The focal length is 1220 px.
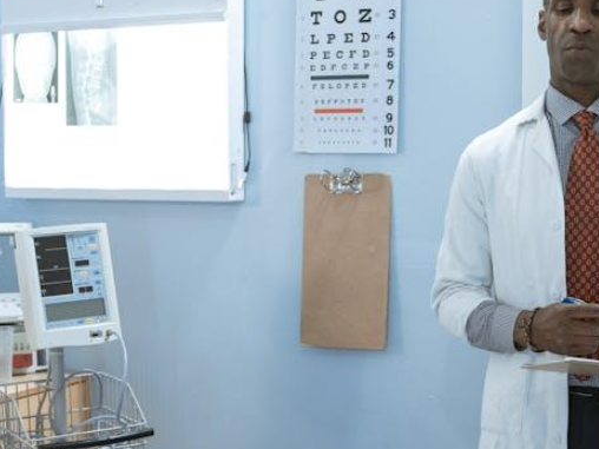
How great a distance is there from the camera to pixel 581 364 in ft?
6.80

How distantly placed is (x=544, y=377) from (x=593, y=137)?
482 millimetres

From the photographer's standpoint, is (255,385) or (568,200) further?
(255,385)

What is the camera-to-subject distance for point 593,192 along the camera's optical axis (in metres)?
2.38

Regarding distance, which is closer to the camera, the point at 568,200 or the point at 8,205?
the point at 568,200

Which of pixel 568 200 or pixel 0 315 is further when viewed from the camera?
pixel 0 315

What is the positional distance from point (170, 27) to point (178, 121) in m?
0.23

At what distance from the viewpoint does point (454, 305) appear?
246 cm

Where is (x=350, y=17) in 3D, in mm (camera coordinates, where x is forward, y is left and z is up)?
(2907, -120, 480)

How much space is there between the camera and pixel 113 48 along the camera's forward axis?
10.3ft

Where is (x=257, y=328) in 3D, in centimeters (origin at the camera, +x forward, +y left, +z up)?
(305, 10, -26)

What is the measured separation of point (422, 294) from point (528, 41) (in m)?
0.63

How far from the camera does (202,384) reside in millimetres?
3117

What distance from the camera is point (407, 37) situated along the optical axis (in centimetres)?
287

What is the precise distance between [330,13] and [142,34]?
1.62ft

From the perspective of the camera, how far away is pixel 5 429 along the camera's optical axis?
2.58 meters

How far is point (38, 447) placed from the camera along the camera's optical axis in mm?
2407

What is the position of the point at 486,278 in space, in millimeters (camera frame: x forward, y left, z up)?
(2505, -383, -112)

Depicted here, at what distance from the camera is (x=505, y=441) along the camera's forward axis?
7.84 feet

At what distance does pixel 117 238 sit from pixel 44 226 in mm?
198

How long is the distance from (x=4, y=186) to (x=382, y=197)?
3.52ft
